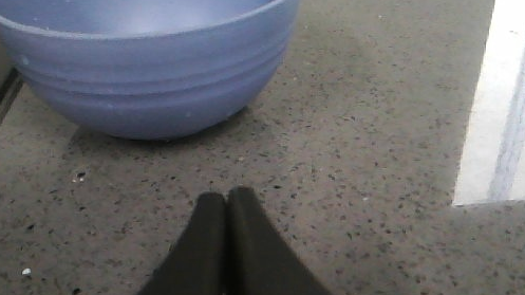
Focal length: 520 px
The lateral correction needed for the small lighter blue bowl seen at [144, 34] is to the left.
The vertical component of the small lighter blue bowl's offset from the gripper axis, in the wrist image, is 2.2 centimeters up.
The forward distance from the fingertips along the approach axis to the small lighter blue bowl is 8.8 centimeters.
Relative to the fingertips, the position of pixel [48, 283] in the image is lower.
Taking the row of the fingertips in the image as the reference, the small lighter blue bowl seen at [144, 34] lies above it.
